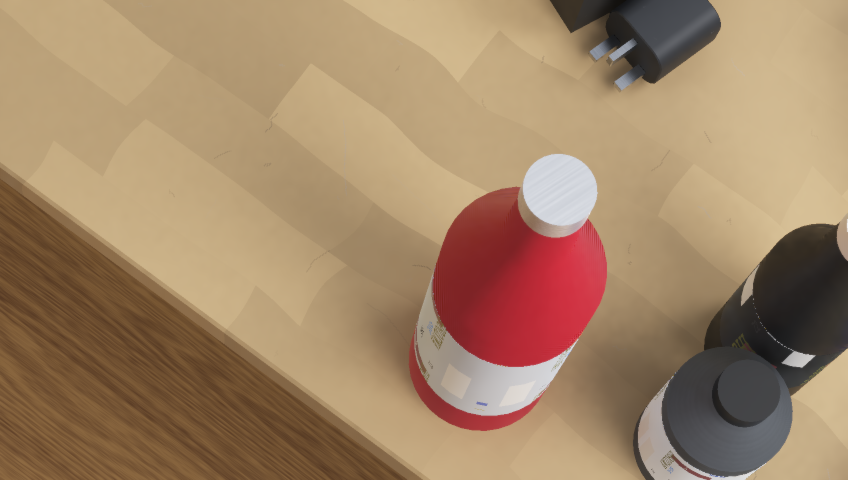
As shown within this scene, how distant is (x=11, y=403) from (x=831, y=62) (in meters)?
0.87

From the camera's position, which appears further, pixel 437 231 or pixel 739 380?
pixel 437 231

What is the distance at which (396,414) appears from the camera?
1.14 meters

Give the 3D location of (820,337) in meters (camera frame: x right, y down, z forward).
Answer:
(0.187, 0.046, 1.019)

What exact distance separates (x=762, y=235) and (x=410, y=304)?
0.650 feet

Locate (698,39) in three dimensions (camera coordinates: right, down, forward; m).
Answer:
(0.150, -0.109, 1.177)

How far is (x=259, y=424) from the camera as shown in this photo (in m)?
1.83

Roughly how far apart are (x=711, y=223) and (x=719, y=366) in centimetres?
15.7

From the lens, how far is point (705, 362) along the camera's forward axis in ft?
3.45

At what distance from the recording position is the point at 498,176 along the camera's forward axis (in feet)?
3.87

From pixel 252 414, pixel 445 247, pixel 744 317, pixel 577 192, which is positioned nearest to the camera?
pixel 577 192

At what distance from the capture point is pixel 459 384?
1.06 m

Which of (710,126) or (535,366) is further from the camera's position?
(710,126)

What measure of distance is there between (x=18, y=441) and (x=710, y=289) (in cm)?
82.1

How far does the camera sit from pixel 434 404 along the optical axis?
1123mm

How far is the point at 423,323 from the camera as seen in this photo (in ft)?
3.46

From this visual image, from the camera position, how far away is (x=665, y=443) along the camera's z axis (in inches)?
42.14

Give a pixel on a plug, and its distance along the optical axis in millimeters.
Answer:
[656,36], 1169 millimeters
